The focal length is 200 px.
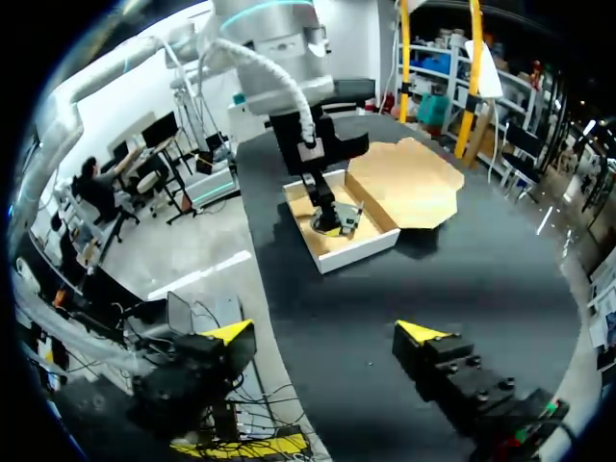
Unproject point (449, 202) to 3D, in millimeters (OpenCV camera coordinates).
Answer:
(223, -78, 298)

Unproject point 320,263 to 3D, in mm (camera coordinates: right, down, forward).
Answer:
(-1, 23, 289)

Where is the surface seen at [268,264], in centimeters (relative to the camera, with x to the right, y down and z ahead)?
(-9.2, 3.0, 33.8)

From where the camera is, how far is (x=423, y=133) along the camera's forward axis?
2121 millimetres

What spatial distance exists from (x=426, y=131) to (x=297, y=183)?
9.063ft

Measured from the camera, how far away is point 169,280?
122.3cm

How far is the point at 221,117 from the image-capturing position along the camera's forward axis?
90.27 inches

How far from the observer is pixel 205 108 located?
200.1cm

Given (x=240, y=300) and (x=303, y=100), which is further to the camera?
(x=240, y=300)

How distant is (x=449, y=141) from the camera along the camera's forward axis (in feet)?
7.026

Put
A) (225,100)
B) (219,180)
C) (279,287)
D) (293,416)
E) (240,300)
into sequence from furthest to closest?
(225,100), (219,180), (240,300), (293,416), (279,287)

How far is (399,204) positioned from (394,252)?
8.6 cm

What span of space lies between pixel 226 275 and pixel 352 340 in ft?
3.868

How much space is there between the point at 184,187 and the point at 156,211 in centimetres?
91.2

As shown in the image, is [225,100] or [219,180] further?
[225,100]

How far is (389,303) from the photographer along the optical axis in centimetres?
28.0

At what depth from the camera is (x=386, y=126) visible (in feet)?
2.311

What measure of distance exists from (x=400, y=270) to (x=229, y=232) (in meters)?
1.434

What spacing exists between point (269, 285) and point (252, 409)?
0.790 m

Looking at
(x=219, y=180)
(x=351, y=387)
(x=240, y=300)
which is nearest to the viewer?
(x=351, y=387)

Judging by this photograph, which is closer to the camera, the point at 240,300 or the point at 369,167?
the point at 369,167

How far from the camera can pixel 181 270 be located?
1.270 m

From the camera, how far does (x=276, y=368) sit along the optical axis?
85.0 cm
